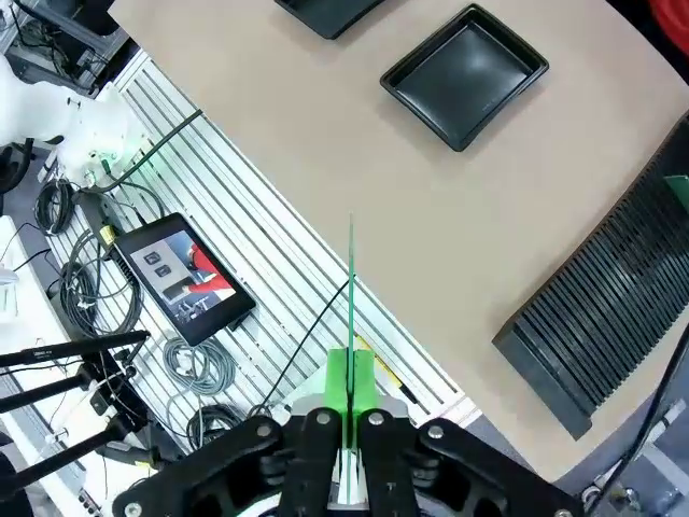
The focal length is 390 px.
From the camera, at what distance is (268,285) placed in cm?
66.0

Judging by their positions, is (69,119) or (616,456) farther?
(616,456)

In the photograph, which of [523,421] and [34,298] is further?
[34,298]

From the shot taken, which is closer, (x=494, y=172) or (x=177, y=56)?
(x=494, y=172)

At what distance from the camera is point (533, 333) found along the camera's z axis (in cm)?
42.5

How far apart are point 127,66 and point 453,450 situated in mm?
996

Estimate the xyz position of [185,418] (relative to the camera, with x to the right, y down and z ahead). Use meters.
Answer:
(-0.330, 0.312, 0.718)

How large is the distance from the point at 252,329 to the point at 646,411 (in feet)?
5.104

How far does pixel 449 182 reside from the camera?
46.5cm

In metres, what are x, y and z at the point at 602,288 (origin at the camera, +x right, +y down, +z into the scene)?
(0.322, 0.024, 0.405)

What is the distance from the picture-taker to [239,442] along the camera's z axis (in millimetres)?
94

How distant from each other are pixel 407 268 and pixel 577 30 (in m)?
0.444

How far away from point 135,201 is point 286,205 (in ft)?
1.161

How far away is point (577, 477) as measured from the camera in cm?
120.5

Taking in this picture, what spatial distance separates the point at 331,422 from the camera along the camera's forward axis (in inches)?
4.06

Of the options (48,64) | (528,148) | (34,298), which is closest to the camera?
(528,148)

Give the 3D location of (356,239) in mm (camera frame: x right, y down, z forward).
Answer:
(17, -37, 491)

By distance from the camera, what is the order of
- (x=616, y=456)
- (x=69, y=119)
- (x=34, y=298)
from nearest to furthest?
1. (x=69, y=119)
2. (x=34, y=298)
3. (x=616, y=456)

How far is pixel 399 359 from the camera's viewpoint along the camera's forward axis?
0.615 m

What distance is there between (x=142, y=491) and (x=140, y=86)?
0.876 meters

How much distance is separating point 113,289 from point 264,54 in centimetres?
57.1

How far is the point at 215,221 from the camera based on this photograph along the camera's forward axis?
68.1 centimetres

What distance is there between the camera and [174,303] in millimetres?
585
